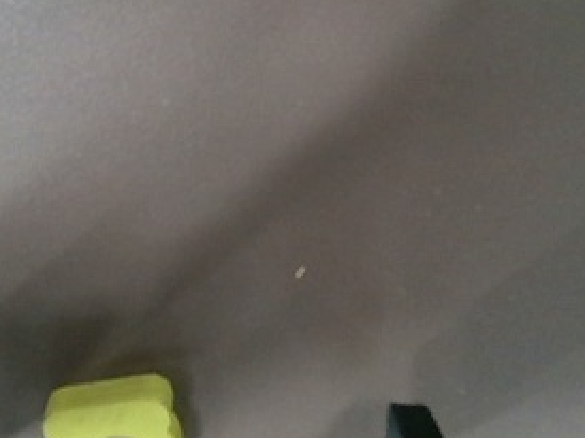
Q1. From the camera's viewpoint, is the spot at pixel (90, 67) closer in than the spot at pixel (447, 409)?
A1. Yes.

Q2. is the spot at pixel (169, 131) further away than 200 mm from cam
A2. No.

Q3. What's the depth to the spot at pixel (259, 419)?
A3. Approximately 165 mm.

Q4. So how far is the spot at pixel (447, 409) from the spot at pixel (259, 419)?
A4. Approximately 36 mm.

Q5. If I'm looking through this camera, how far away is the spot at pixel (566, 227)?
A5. Approximately 154 mm.

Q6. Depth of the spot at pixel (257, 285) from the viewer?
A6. Approximately 154 mm.

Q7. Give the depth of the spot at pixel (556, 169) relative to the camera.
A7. Approximately 150 mm.

